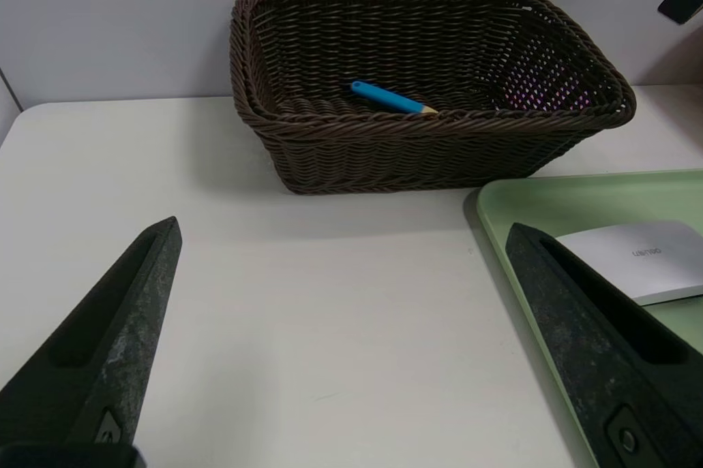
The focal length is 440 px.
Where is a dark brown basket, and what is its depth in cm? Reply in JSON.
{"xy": [498, 62], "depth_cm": 44.8}
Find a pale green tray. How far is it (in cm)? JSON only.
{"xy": [564, 205], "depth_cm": 38.3}
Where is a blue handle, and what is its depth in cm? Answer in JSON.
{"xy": [367, 90], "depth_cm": 43.7}
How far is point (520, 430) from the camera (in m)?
0.26
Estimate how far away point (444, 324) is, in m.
0.31
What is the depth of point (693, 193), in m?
0.40
